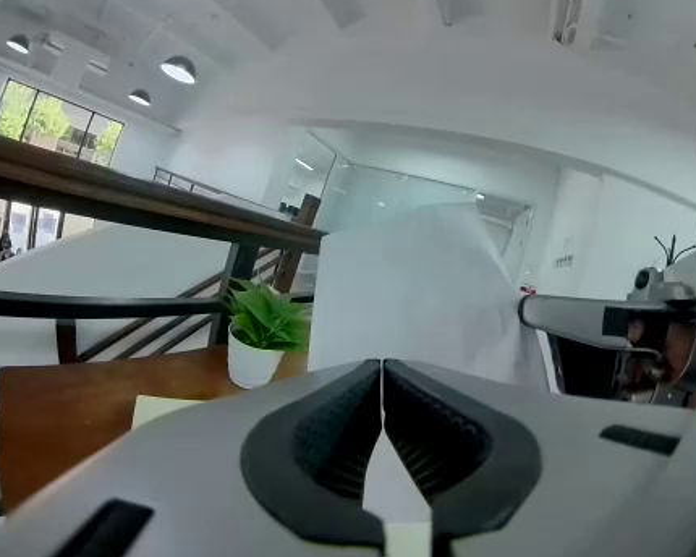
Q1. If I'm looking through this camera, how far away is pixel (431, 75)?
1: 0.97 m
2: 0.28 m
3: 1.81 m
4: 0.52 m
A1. 3

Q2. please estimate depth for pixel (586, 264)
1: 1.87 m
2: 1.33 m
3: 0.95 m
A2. 2

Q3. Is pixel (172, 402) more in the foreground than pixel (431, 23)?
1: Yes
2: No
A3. 1

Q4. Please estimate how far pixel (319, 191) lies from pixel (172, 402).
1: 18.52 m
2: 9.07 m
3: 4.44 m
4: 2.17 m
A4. 3

